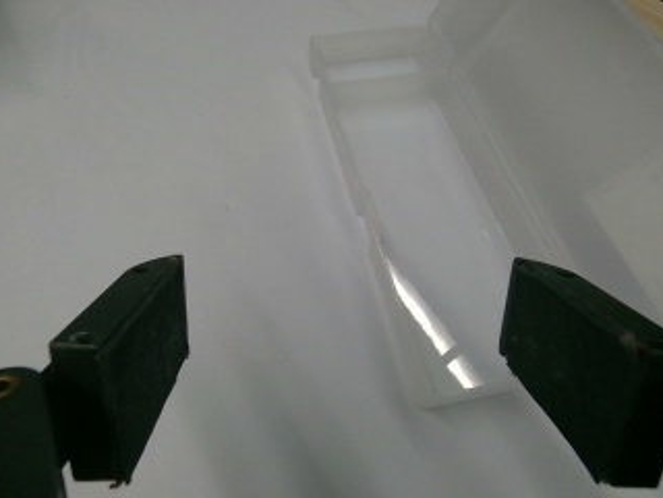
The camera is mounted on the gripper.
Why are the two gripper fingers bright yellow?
They aren't yellow; they're black.
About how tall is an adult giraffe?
An adult giraffe is usually around 4.5 to 5.5 metres tall.
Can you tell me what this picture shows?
Two dark gripper fingers reach over a pale surface where an open, empty, see-through case is lying.
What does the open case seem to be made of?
It seems to be made of translucent plastic.
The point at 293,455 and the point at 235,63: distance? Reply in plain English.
Straight-line distance, the point at 293,455 to the point at 235,63: 22.9 cm.
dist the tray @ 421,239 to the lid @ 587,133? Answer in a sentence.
The real-world distance between the tray @ 421,239 and the lid @ 587,133 is approximately 8.2 cm.
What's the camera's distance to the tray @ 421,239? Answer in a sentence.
Looking through the camera, the tray @ 421,239 is about 21.9 cm away.
